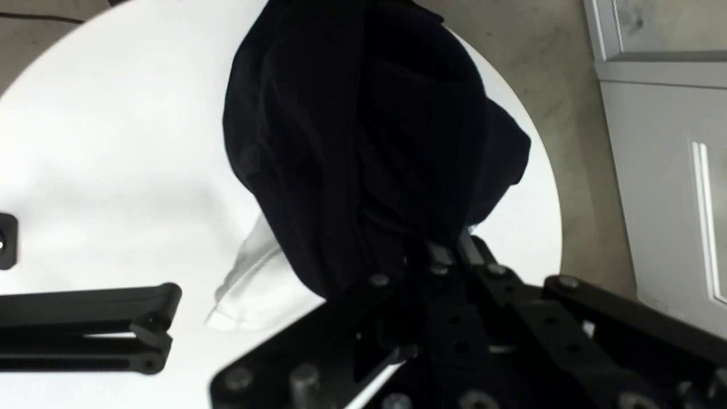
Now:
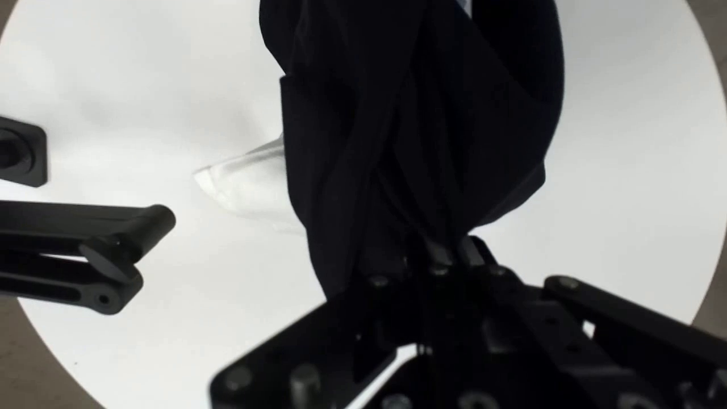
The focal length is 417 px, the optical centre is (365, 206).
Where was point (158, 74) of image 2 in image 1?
[131, 165]
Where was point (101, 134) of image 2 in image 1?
[75, 218]
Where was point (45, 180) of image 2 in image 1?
[15, 262]
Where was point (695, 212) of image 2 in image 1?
[543, 237]
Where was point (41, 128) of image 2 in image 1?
[13, 216]
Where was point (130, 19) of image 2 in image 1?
[107, 122]
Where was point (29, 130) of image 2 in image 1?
[3, 218]
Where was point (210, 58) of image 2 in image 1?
[179, 151]
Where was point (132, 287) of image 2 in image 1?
[167, 350]
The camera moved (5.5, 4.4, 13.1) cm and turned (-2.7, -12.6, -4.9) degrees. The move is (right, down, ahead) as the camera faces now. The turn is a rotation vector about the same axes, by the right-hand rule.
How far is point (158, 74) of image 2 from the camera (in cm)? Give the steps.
Same point in image 1: (131, 165)
Lens distortion: small
Corrected for the turn = (131, 165) rotated by (2.7, 12.6, 4.9) degrees = (243, 135)
Disparity in x = 243 - 158 = 85 px
Pixels from centre = 243 - 365 = -122 px
Depth = (focal length · move right - pixels from centre · move ahead) / disparity = (417 · 5.5 - (-122) · 13.1) / 85 = (2293.5 - (-1598.2)) / 85 = 3891.7 / 85 = 45.8 cm
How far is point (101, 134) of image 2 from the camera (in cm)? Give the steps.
Same point in image 1: (75, 218)
Lens distortion: small
Corrected for the turn = (75, 218) rotated by (2.7, 12.6, 4.9) degrees = (195, 180)
Disparity in x = 195 - 101 = 94 px
Pixels from centre = 195 - 365 = -170 px
Depth = (focal length · move right - pixels from centre · move ahead) / disparity = (417 · 5.5 - (-170) · 13.1) / 94 = (2293.5 - (-2227)) / 94 = 4520.5 / 94 = 48.1 cm
